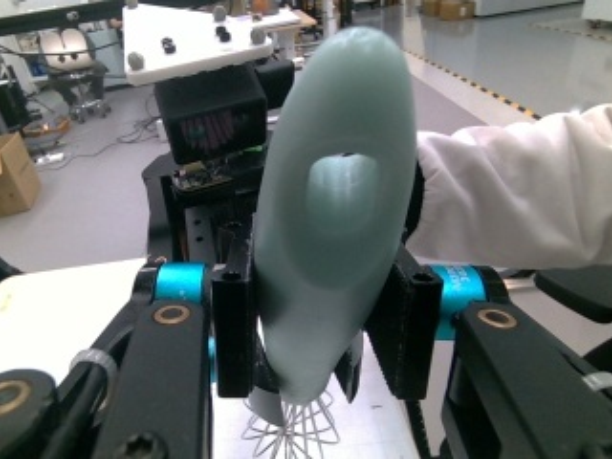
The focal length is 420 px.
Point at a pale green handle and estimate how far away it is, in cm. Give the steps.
Pixel: (333, 196)
Endpoints: (258, 201), (401, 229)
Apparent size = √((401 − 258)² + (229 − 201)²) = 146 px
Actual size ≈ 2.8 cm
Depth = focal length × actual size / apparent size = 420 × 2.8 / 146 = 8.1 cm
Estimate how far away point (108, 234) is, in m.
2.051
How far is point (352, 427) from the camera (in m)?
0.392
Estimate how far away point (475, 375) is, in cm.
6.5
